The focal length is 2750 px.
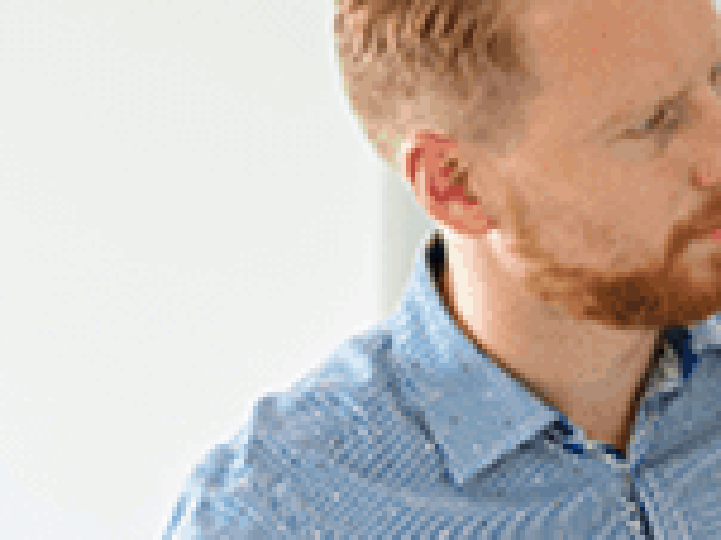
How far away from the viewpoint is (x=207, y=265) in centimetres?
398

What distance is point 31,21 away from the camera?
13.2 ft

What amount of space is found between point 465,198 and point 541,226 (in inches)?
2.4

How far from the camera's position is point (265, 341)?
396 centimetres

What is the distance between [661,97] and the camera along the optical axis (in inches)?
62.5

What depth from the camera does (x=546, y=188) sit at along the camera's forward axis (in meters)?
1.58

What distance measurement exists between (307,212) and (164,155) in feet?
0.72

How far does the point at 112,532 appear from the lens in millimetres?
4006

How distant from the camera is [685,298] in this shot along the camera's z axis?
1.57 meters

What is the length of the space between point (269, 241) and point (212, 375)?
21cm

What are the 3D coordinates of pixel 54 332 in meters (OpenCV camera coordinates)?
(-0.43, 0.09, 4.02)

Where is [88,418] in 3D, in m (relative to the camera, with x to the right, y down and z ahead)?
(-0.38, 0.21, 4.01)

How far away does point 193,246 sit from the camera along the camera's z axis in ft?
13.1

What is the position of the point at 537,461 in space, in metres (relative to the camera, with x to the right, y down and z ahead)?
(0.10, 0.11, 1.62)

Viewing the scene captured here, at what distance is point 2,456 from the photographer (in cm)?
403
